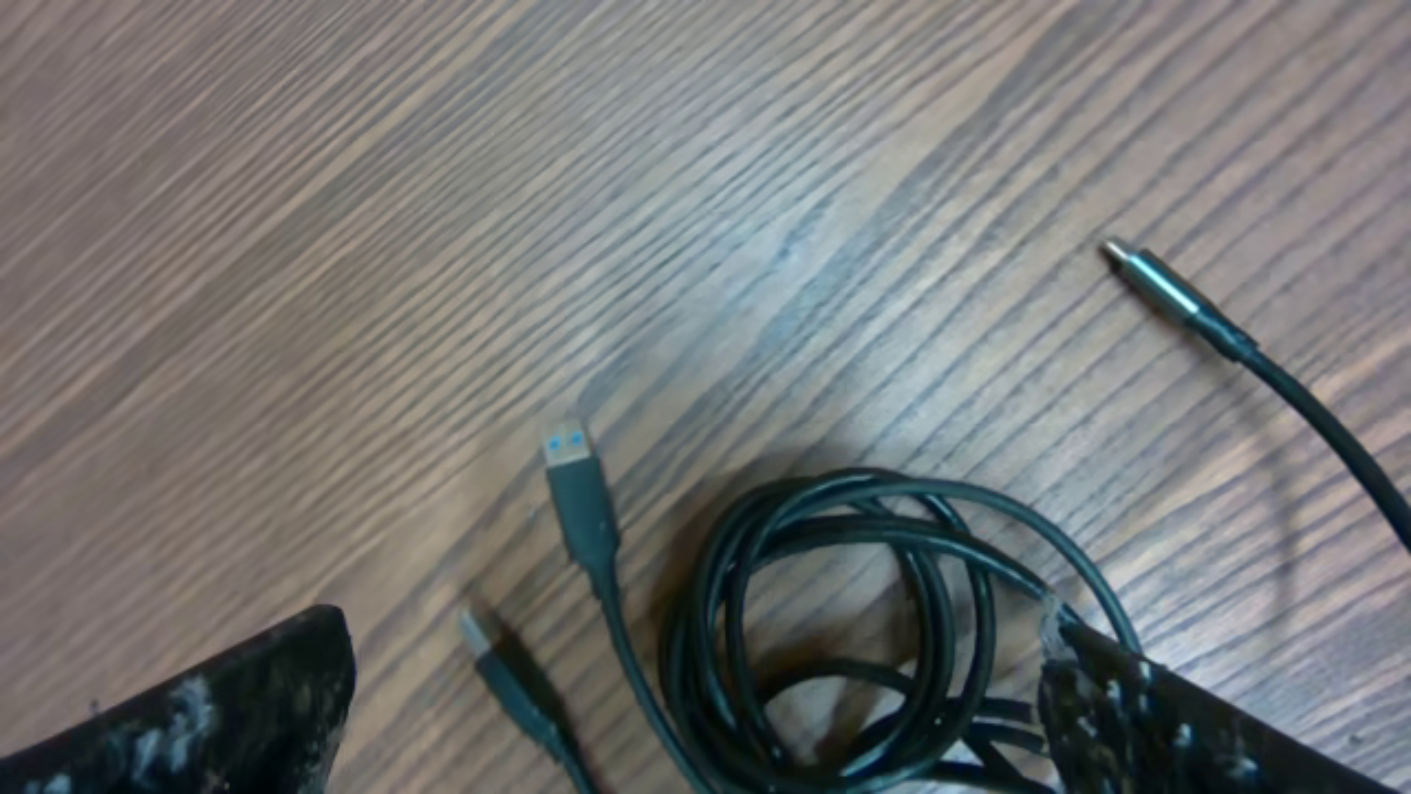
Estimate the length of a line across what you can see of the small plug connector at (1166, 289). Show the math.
True span ≈ 4.4 cm
Opposite edges: (1108, 241), (1247, 356)
Apparent span = √((1247 − 1108)² + (356 − 241)²) = 180 px
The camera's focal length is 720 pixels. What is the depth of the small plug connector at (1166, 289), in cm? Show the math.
Depth = focal length × true span / apparent span = 720 × 4.4 / 180 = 17.6 cm
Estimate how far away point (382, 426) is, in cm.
20.7
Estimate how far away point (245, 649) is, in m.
0.076
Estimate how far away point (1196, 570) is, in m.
0.188
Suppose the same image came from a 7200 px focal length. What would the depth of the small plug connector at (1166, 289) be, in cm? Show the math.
Depth = focal length × true span / apparent span = 7200 × 4.4 / 180 = 176.0 cm
